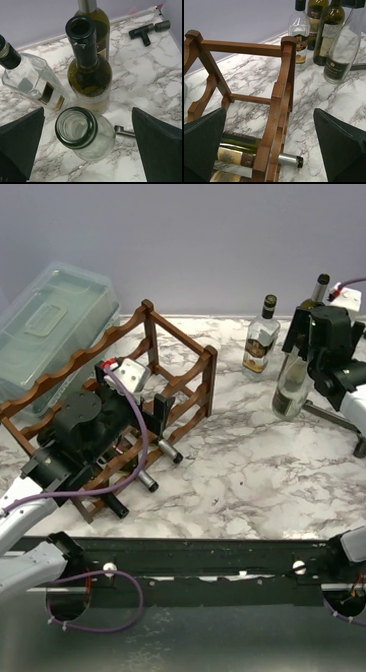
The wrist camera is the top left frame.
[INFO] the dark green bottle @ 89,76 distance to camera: 0.21 metres
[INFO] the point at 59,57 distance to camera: 0.48 metres
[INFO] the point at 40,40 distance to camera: 0.51 metres
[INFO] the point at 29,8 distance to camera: 0.40 metres
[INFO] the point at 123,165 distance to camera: 0.36 metres
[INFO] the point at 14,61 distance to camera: 0.20 metres
